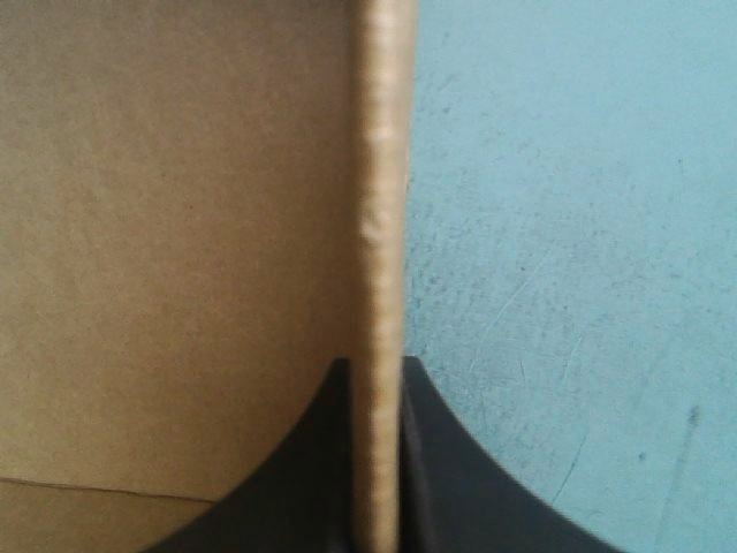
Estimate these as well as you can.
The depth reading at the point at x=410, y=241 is 32.7 cm.
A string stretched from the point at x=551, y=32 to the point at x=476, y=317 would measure 18.4 cm.
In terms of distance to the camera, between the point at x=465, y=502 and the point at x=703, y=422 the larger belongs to the point at x=703, y=422.
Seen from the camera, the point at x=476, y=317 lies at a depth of 31.9 cm.
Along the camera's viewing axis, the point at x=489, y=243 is 32.8 cm out.
